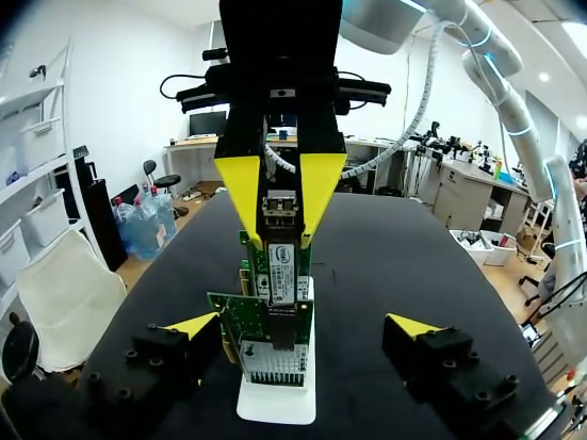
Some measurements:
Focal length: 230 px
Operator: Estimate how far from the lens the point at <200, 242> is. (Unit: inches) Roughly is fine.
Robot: I'd say 18 inches.
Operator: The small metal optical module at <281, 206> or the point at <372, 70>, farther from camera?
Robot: That would be the point at <372, 70>.
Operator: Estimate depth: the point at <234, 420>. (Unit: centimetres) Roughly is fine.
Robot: Approximately 15 centimetres.
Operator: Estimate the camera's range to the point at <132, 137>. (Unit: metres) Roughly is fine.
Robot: 1.81 metres from the camera.
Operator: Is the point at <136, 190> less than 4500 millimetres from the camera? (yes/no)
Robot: yes
